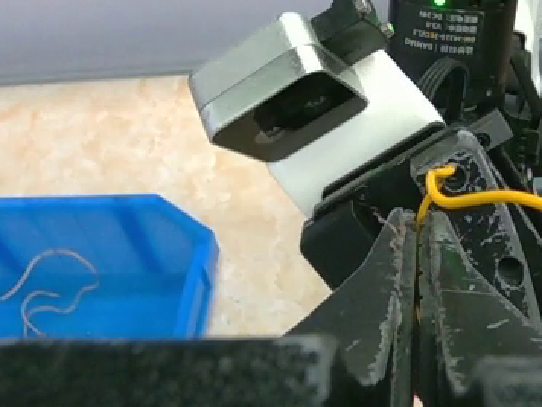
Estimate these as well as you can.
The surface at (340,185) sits 22 cm from the camera.
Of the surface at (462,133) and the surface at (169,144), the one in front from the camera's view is the surface at (462,133).
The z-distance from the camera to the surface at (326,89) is 20 cm.
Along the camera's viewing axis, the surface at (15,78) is 97 cm out.
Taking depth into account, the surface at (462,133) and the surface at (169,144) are 64 cm apart.
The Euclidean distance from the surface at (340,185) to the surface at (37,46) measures 83 cm.
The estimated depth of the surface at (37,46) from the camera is 96 cm.
